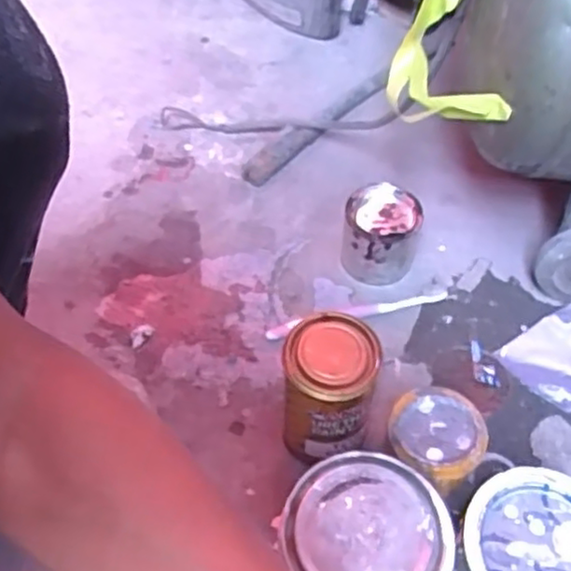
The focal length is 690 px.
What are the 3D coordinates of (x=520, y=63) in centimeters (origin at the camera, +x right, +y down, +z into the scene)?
(15.0, -14.2, 43.4)

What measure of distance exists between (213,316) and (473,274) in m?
0.271

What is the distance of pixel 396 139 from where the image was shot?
834 millimetres

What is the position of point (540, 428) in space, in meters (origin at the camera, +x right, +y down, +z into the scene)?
(0.230, 0.129, 0.605)

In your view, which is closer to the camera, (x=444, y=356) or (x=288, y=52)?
(x=444, y=356)

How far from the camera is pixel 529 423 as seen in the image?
0.611 m

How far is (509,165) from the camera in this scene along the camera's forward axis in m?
0.534

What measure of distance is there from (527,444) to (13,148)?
0.491 meters

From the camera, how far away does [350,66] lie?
92.8cm

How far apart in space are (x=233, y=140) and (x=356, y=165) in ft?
0.495

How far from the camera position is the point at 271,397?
62.7 centimetres

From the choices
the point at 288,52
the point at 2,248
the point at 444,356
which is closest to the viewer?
the point at 2,248

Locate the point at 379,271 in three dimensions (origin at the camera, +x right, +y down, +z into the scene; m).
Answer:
(0.096, -0.014, 0.702)

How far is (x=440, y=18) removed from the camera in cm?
50.8

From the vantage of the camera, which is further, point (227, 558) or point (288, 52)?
point (288, 52)

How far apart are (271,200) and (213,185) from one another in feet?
0.223

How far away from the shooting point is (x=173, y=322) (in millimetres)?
680

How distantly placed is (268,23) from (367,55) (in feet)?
0.488

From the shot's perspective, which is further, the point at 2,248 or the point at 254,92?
the point at 254,92

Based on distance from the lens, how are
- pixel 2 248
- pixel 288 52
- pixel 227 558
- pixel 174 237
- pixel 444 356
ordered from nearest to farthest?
pixel 227 558 < pixel 2 248 < pixel 444 356 < pixel 174 237 < pixel 288 52

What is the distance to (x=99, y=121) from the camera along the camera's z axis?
0.855 metres

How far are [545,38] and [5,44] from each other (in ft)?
0.998

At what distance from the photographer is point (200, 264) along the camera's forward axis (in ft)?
2.353
